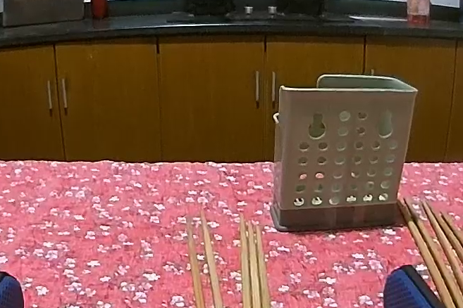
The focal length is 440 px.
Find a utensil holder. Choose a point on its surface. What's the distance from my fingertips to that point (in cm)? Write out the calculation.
Where the fingertips would meet: at (203, 261), depth ≈ 13.1 cm
Utensil holder: at (342, 158), depth ≈ 39.6 cm
Ahead = object depth − fingertip depth = 39.6 − 13.1 = 26.5 cm
Right of the fingertips ≈ 13.0 cm
Down from the fingertips ≈ -2.5 cm
Total distance = √(ahead² + right² + down²) = √(26.5² + 13.0² + (-2.5)²) = 29.6 cm
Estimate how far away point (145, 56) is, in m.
1.497
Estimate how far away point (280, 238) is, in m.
0.404
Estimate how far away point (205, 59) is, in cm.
150.6
